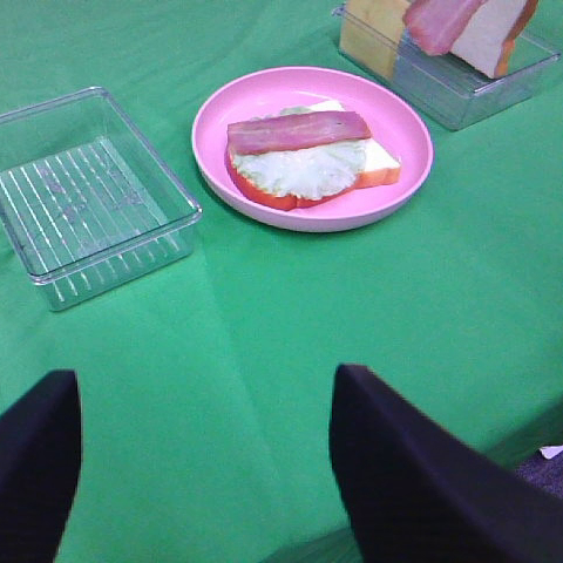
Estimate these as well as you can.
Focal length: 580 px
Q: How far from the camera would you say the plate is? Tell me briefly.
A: Seen from the camera, the plate lies at a depth of 577mm.
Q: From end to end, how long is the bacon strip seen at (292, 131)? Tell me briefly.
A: The estimate for the length of the bacon strip seen at (292, 131) is 125mm.
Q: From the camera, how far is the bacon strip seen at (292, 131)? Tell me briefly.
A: From the viewpoint of this photo, the bacon strip seen at (292, 131) is 515mm away.
